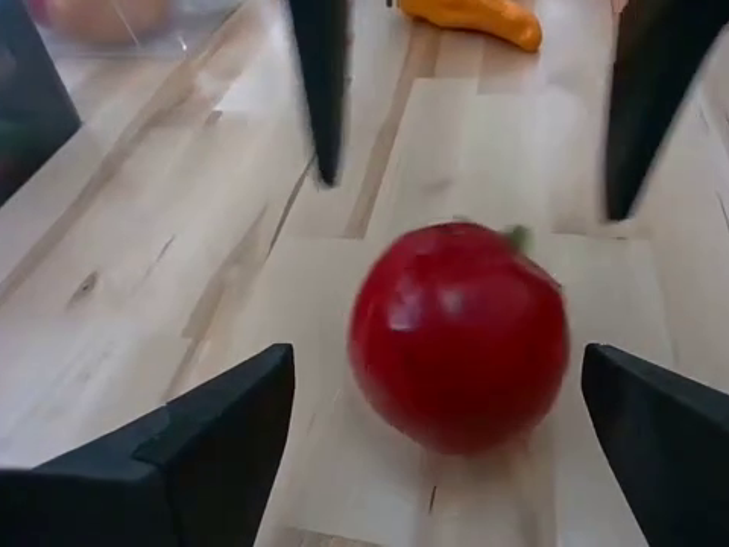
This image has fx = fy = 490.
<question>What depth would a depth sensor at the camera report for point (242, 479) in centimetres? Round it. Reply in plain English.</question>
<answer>Its depth is about 8 centimeters.</answer>
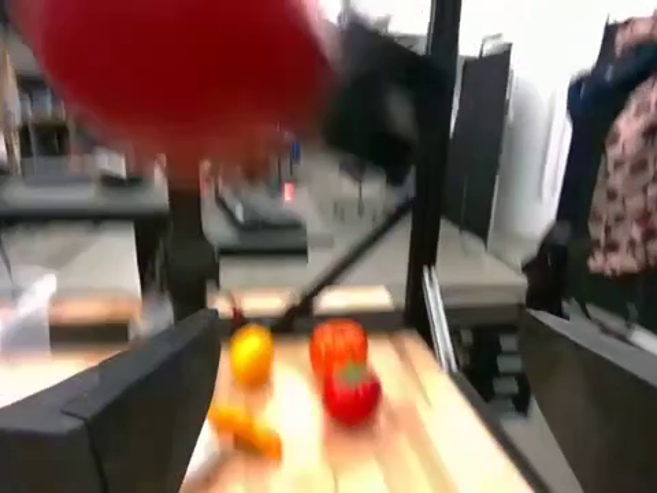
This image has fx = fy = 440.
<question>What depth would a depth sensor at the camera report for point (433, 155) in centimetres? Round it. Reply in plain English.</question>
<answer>Its depth is about 64 centimeters.</answer>
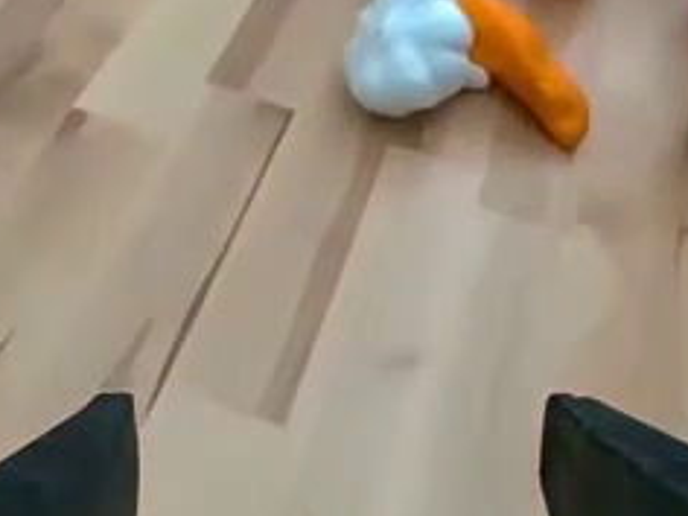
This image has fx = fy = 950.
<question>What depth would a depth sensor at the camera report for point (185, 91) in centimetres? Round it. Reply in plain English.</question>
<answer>Its depth is about 42 centimeters.</answer>
